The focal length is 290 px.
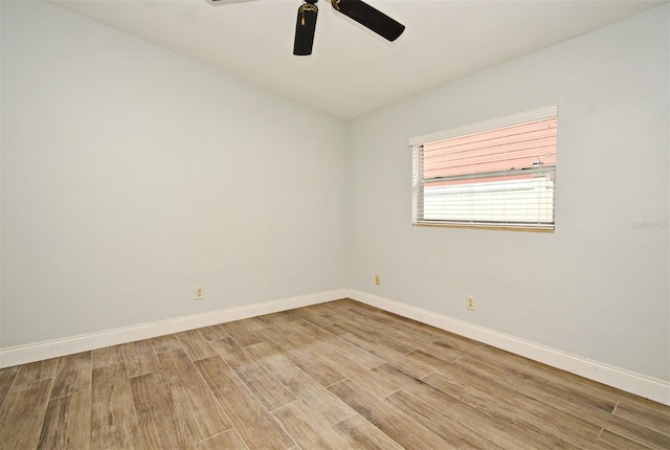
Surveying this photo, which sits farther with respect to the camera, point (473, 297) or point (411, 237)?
point (411, 237)

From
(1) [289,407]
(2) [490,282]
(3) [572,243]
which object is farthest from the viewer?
(2) [490,282]

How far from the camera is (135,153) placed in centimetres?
243

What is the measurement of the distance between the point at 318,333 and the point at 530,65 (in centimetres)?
284

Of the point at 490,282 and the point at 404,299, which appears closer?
the point at 490,282

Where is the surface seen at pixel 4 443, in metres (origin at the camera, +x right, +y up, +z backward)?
(-1.52, -1.01, -1.33)

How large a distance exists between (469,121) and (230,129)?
7.57ft

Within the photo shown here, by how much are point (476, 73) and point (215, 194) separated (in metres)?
2.67

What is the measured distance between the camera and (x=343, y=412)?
62.6 inches

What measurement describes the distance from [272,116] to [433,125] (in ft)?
5.70

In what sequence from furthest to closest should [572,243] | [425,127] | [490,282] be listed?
1. [425,127]
2. [490,282]
3. [572,243]

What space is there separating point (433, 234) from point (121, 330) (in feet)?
9.53

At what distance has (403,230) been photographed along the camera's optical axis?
3227mm

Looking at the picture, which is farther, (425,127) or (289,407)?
(425,127)

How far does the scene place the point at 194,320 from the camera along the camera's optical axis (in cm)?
272

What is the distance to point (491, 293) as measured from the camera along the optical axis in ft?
8.18

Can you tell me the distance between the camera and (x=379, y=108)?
3480mm

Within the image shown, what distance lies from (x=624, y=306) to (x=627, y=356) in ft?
1.03

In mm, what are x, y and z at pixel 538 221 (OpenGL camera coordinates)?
(1595, 29, -2270)

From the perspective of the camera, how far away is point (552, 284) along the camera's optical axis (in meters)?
2.16

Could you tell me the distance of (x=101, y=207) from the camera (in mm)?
2291

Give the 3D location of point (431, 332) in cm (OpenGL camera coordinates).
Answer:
(91, -101, -273)

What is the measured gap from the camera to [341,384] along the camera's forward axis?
1862mm
